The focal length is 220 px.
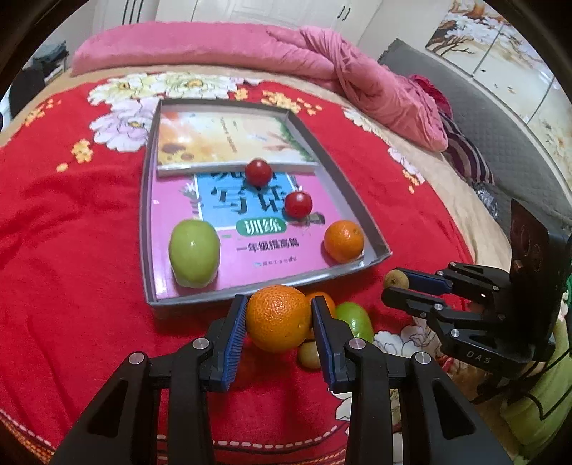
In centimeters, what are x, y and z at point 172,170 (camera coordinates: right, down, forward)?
(-11.2, -7.7, 19.8)

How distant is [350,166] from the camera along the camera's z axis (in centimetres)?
33.6

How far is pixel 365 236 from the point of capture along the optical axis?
0.789 feet

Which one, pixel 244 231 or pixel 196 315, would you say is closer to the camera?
pixel 196 315

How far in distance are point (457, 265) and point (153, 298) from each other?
0.923 feet

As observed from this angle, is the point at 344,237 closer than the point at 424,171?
Yes

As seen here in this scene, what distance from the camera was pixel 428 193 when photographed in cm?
39.5

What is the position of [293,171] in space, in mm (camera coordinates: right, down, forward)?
(16, -96, 276)

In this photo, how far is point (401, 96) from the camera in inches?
20.19

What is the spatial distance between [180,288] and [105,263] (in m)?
0.072

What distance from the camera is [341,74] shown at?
58.1 cm

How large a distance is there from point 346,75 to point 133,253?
0.768m

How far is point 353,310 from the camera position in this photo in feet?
0.580

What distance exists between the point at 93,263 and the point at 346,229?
0.230 m

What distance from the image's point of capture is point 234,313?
0.098 metres

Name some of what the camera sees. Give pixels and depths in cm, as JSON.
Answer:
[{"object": "orange", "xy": [277, 317], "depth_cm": 10.3}, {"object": "apple", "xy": [193, 253], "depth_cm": 13.6}, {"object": "tray", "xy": [238, 256], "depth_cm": 18.5}]

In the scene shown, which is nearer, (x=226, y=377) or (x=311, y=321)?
(x=226, y=377)

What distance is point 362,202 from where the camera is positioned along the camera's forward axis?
24.3cm
